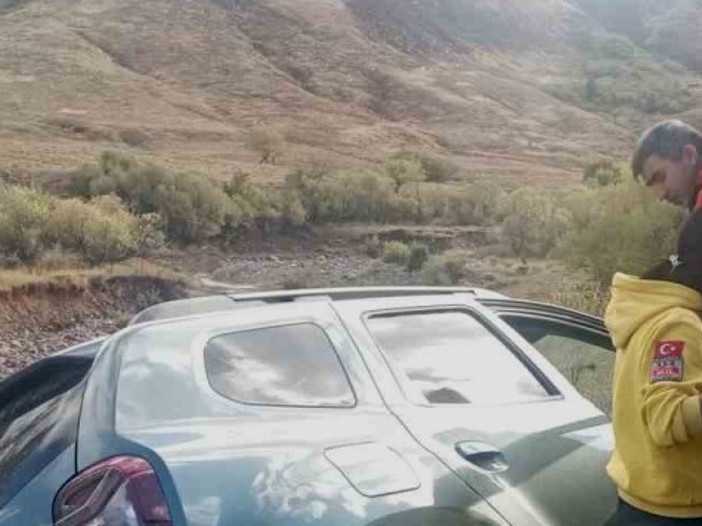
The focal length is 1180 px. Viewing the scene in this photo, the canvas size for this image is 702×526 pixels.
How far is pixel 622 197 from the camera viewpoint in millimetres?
16739

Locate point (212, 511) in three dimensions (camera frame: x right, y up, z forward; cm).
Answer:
(-29, -53, 256)

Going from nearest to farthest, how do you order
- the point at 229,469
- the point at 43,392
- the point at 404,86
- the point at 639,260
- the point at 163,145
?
the point at 229,469, the point at 43,392, the point at 639,260, the point at 163,145, the point at 404,86

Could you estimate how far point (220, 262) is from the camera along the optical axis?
77.9 ft

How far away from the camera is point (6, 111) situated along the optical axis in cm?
4504

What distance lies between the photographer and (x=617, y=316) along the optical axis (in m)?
3.07

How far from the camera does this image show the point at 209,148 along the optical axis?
43737 mm

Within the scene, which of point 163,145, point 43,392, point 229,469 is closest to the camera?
point 229,469

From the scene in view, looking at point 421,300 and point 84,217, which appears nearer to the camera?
point 421,300

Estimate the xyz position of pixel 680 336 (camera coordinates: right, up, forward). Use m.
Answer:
(0.83, -0.19, 2.92)

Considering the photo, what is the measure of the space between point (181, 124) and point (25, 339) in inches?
1289

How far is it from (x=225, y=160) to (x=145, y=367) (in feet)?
125

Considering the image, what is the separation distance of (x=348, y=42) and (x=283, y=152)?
26.9 m

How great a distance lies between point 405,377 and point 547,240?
20398 millimetres

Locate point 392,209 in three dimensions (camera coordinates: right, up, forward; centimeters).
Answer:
(106, 136, 2952)

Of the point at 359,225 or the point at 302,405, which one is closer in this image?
the point at 302,405

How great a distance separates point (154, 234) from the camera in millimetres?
23925

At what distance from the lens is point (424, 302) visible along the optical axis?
12.3 feet

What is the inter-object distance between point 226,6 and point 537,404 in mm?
69266

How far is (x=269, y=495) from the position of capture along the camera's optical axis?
2.66 meters

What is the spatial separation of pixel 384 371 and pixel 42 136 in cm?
3943

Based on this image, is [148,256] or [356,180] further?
[356,180]

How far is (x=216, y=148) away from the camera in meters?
44.0
